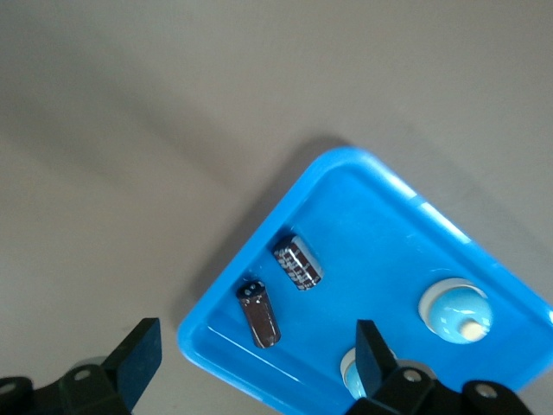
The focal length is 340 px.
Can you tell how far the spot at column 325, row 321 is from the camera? 14.1 inches
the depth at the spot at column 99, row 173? 12.0 inches
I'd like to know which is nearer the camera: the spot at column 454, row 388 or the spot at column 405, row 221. the spot at column 405, row 221
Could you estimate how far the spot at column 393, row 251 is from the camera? 13.0 inches
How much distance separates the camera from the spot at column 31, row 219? 12.5 inches
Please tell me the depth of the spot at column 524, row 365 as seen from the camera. 13.3 inches
